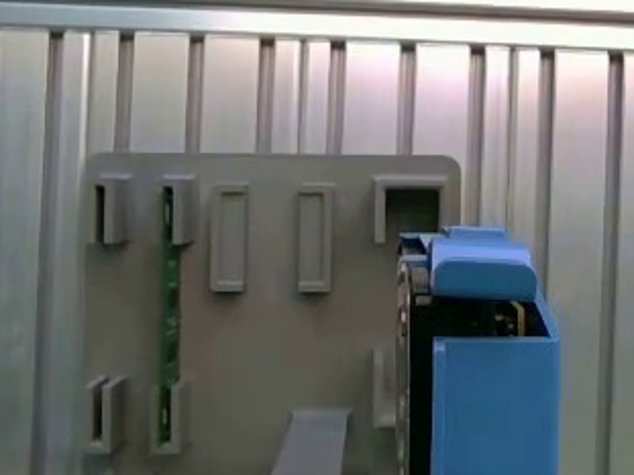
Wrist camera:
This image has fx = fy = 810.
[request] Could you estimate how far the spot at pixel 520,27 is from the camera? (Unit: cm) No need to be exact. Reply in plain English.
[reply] From the viewpoint of this photo, the spot at pixel 520,27 is 44 centimetres away.
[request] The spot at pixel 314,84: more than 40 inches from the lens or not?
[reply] No
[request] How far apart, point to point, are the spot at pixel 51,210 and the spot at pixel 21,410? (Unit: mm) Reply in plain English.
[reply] Taking depth into account, the spot at pixel 51,210 and the spot at pixel 21,410 are 112 millimetres apart.
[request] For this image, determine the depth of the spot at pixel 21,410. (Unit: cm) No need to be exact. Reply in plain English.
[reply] In this image, the depth of the spot at pixel 21,410 is roughly 48 centimetres.
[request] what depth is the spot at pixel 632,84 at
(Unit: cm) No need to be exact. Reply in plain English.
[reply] Measured from the camera, the spot at pixel 632,84 is 44 centimetres away.
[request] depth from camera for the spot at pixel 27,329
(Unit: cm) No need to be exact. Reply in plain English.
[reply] In this image, the depth of the spot at pixel 27,329 is roughly 47 centimetres.
